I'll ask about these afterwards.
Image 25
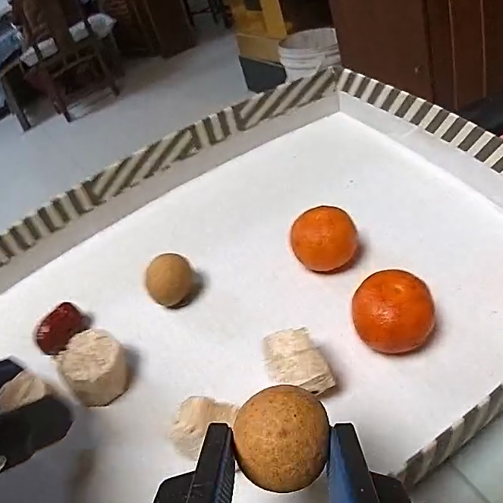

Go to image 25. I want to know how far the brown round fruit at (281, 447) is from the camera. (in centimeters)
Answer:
Around 10.9 cm
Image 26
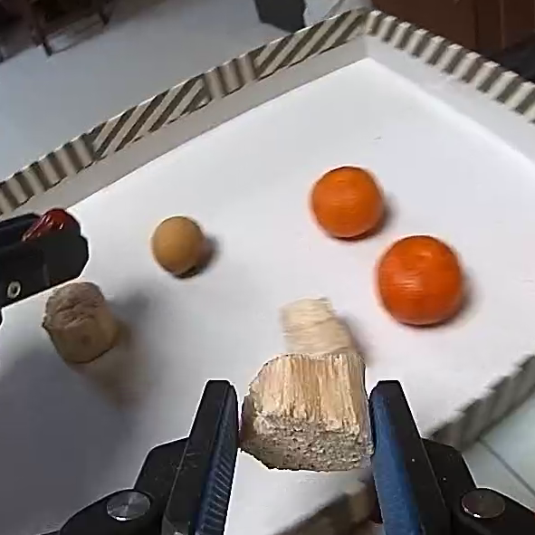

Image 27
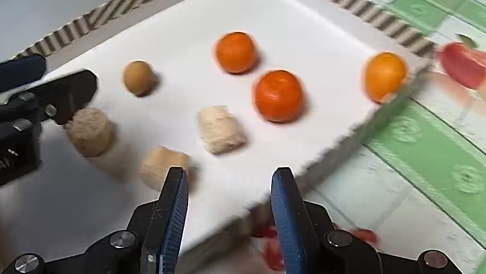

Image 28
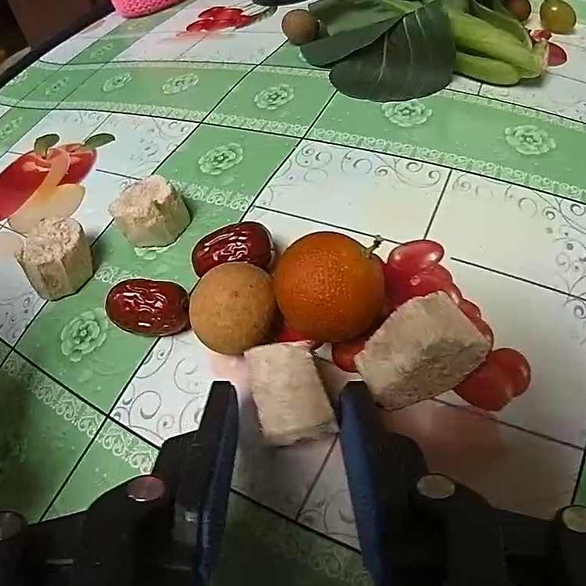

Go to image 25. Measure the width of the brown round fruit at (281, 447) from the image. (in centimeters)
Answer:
Around 2.4 cm
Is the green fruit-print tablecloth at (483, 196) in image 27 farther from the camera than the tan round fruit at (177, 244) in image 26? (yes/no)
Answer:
No
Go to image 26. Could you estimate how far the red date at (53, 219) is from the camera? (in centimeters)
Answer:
Around 18.8 cm
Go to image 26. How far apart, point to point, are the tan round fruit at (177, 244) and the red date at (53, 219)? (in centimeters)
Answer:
Around 5.8 cm
